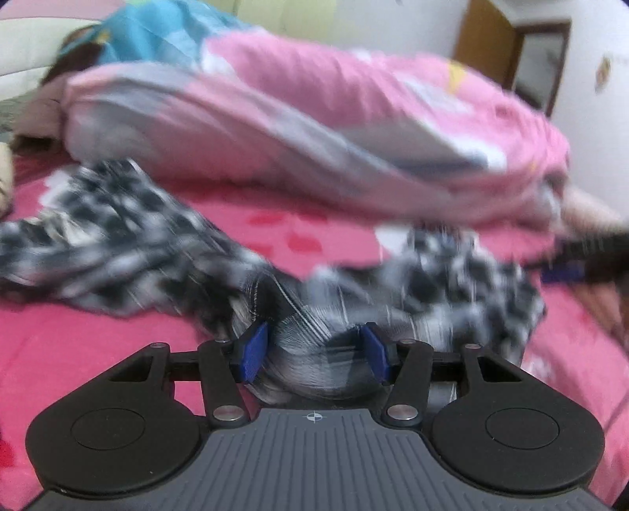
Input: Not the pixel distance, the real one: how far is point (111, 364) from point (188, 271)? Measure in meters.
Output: 0.092 meters
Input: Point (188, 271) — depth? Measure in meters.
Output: 0.209 meters
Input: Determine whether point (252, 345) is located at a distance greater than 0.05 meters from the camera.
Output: Yes
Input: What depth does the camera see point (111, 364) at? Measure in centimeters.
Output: 15.8 centimeters
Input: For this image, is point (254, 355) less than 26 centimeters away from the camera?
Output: Yes
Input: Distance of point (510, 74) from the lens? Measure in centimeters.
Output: 182.0 centimeters
